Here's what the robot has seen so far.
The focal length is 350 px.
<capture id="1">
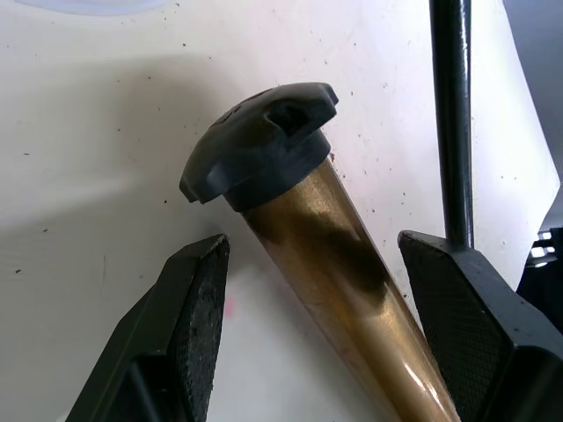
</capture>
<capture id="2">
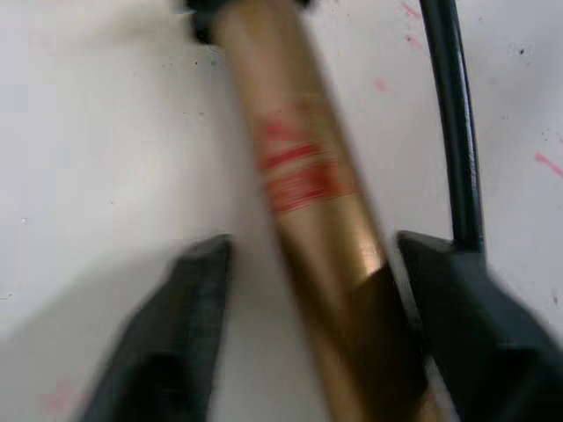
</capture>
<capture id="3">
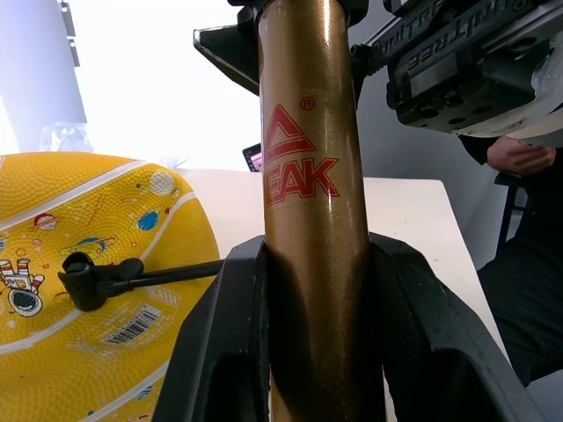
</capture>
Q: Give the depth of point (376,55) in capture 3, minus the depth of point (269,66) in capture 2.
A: 5.2 centimeters
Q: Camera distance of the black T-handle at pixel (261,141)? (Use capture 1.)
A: 7.7 centimeters
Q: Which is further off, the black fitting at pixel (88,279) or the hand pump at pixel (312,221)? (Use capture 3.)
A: the black fitting
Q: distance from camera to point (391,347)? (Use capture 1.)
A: 9.7 centimeters
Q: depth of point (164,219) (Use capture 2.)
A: 9.2 centimeters
